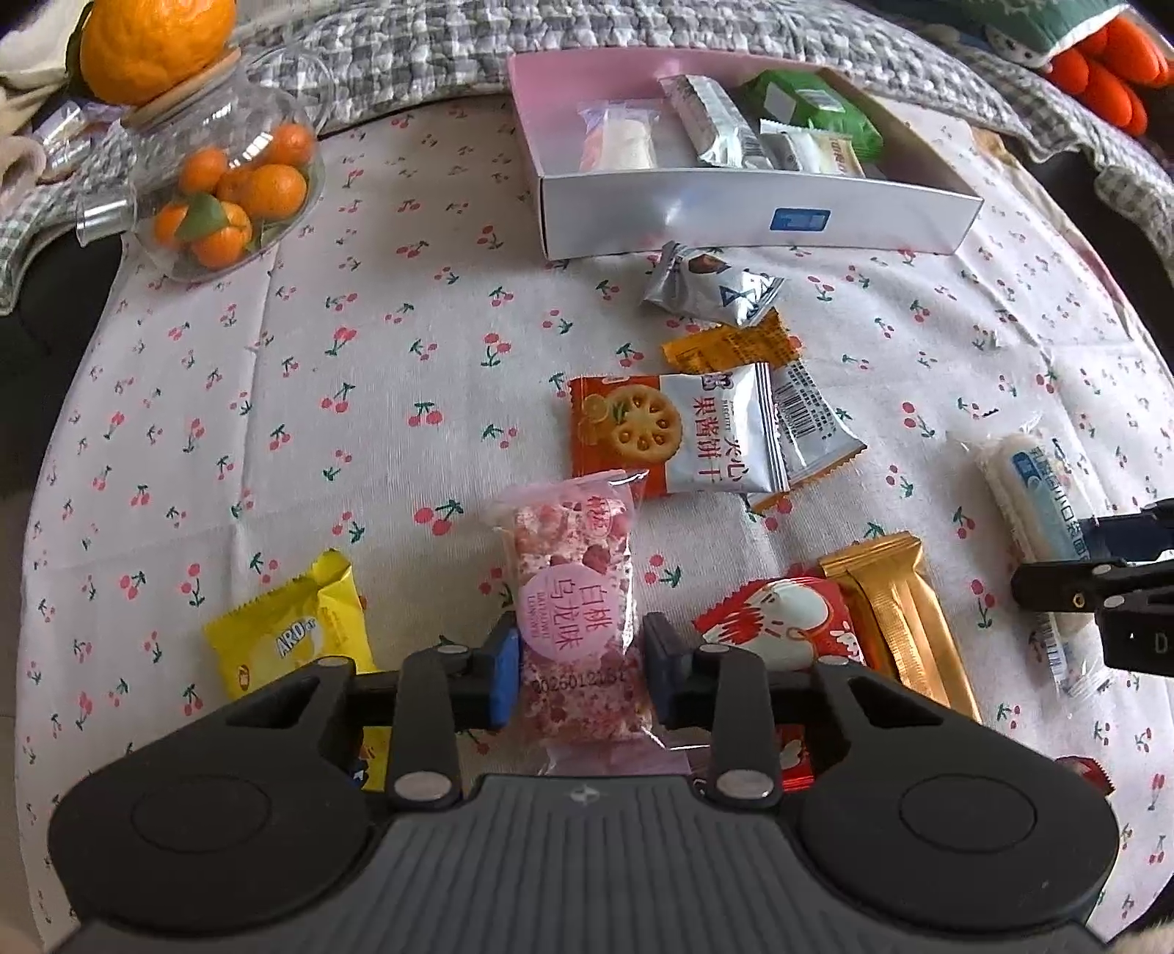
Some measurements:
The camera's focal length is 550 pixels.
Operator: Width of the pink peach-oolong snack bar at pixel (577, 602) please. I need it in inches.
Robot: Looks like 1.2 in.
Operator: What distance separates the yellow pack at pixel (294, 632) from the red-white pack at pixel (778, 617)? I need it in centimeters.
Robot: The distance is about 14.2 cm.
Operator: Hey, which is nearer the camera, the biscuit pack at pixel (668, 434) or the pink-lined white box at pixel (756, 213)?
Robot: It's the biscuit pack.
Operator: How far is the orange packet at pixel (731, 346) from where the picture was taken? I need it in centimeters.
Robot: It's about 19.8 cm away.
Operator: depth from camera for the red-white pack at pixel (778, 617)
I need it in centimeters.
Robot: 13.9 cm or so.
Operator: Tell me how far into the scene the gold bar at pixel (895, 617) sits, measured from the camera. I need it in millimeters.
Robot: About 148 mm from the camera.
